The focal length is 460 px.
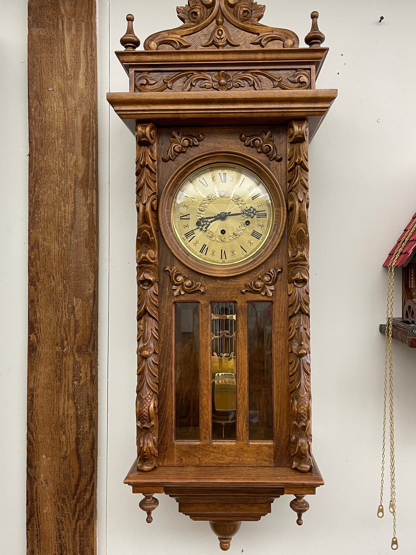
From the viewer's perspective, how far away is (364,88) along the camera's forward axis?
4.76 feet

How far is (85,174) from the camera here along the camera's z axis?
1464mm

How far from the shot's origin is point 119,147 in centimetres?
149

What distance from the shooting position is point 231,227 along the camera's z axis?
1.22 m

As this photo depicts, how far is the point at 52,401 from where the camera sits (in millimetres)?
1478

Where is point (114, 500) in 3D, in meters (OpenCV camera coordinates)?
(-0.30, 0.71, 1.50)

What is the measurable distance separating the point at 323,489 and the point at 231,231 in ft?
2.91

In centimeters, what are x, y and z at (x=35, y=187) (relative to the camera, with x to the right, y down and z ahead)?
(-55, -29, 147)

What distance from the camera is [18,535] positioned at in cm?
152

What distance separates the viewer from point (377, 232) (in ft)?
4.79

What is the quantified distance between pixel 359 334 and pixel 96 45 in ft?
4.12

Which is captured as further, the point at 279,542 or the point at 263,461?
the point at 279,542

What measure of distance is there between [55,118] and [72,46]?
0.24 m

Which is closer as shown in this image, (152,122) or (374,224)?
(152,122)

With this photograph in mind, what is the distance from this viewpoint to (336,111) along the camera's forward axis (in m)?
1.46

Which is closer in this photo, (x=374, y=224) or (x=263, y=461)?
(x=263, y=461)

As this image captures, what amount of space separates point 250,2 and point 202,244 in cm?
64

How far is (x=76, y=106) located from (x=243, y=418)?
3.54ft

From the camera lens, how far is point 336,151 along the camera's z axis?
4.79 feet

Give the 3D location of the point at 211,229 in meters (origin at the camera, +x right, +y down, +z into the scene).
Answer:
(0.01, -0.13, 1.23)

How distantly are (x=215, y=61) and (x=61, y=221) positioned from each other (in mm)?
692
